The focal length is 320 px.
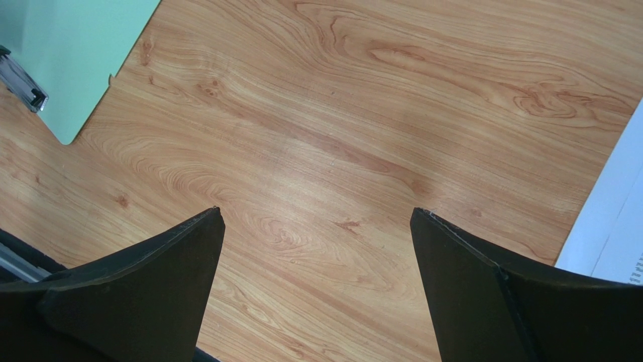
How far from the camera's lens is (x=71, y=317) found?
0.060 metres

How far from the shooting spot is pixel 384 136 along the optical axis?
290mm

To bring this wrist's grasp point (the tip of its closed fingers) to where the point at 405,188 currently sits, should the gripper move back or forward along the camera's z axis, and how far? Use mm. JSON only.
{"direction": "forward", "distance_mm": 140}

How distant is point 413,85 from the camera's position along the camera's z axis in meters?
0.280

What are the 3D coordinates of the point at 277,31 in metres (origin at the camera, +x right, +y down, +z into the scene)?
(-0.038, -0.141, 0.307)

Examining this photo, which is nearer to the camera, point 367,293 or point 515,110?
point 515,110

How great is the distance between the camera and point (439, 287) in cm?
11.4

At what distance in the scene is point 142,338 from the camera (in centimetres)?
8.3

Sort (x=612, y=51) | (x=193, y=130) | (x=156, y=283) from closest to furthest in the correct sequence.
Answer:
(x=156, y=283)
(x=612, y=51)
(x=193, y=130)

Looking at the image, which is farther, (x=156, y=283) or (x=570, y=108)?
(x=570, y=108)

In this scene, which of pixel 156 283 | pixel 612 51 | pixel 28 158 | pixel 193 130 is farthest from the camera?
pixel 28 158

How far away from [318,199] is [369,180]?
5.2 centimetres

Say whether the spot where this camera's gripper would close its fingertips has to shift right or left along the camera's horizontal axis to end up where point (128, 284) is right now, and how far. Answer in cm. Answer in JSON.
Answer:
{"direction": "left", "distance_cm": 4.5}

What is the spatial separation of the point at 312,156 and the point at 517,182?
17.7 cm

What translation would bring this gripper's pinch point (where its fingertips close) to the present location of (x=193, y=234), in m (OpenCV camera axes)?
(-0.044, 0.002, -0.034)

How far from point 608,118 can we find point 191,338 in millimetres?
316

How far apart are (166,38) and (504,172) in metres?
0.352

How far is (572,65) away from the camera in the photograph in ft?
0.817

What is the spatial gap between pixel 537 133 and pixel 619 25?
93 mm

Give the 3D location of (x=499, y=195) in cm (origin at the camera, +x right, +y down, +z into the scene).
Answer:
(15.3, 1.3, 27.0)

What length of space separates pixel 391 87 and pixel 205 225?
21.5cm

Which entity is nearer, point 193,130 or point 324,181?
point 324,181

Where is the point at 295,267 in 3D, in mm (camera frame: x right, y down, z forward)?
(-22, 87, 322)

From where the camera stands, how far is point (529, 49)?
0.256 m

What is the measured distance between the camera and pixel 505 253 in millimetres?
92

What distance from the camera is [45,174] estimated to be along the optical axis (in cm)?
39.7

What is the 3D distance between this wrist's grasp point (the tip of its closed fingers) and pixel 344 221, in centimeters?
16.0
